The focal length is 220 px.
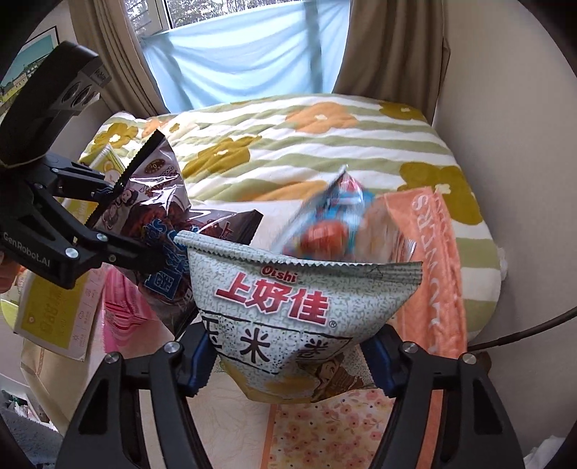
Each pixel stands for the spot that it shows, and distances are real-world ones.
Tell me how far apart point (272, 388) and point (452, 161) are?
0.798 metres

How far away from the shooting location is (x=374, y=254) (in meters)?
0.153

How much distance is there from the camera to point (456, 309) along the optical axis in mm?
137

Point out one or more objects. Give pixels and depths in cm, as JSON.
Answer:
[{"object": "corn bag", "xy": [289, 307], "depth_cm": 8.1}]

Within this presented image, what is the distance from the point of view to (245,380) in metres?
0.082

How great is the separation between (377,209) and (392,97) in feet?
3.961

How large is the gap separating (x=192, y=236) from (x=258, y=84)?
1460mm

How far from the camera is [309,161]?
0.617 meters

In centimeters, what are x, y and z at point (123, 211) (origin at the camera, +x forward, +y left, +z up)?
(12.2, 11.6, 2.4)

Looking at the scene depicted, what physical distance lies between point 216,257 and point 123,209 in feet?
0.312

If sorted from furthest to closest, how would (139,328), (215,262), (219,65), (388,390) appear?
(219,65), (139,328), (215,262), (388,390)

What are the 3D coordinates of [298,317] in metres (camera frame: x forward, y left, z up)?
(0.079, -0.004, -0.027)

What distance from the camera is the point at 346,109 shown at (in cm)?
80.0

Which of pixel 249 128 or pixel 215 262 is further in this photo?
pixel 249 128

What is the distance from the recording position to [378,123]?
726mm

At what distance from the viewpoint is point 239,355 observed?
0.254ft

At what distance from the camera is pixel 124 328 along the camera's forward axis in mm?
168

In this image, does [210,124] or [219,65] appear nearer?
[210,124]
